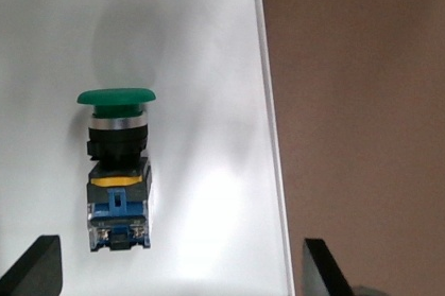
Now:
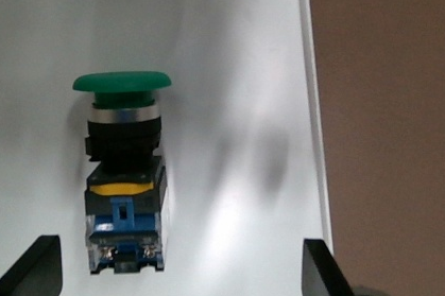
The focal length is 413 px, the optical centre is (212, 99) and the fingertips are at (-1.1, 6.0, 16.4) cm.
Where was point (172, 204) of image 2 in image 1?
[156, 192]
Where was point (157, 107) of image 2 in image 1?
[145, 117]
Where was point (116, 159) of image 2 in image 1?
[112, 158]
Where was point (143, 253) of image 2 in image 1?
[133, 234]
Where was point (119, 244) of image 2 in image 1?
[114, 227]
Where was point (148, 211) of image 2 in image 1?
[137, 199]
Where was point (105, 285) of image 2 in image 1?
[102, 261]
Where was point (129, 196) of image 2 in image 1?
[122, 187]
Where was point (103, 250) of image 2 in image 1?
[101, 232]
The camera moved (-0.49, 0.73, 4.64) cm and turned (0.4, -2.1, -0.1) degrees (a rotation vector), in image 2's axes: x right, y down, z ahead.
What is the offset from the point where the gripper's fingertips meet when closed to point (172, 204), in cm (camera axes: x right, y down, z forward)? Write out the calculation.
Same point in image 1: (156, 192)
Lens distortion: small
With the camera's turn undone = (156, 192) rotated by (-0.4, 2.1, 0.1) degrees = (171, 195)
Disparity in y = 195 - 204 = -9 px, too small to triangulate
Estimated depth ≈ 21.0 cm
Right of the camera = (x - centre x) * depth / focal length = (172 - 212) * 21.0 / 413 = -2.0 cm
Down from the camera = (y - centre y) * depth / focal length = (204 - 99) * 21.0 / 413 = 5.3 cm
Offset = (right, down, depth) - fingertips = (-2.0, 5.3, 21.0) - (-1.1, 6.0, 16.4) = (-0.9, -0.7, 4.6) cm
Between the fingers? no
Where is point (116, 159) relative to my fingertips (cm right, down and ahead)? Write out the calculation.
Same point in image 1: (112, 158)
Lens distortion: small, but the point shifts too little to triangulate reliably
Estimated depth ≈ 17.1 cm
Right of the camera = (x - centre x) * depth / focal length = (116 - 212) * 17.1 / 413 = -4.0 cm
Down from the camera = (y - centre y) * depth / focal length = (159 - 99) * 17.1 / 413 = 2.5 cm
Offset = (right, down, depth) - fingertips = (-4.0, 2.5, 17.1) - (-1.1, 6.0, 16.4) = (-2.9, -3.5, 0.7) cm
Between the fingers? no
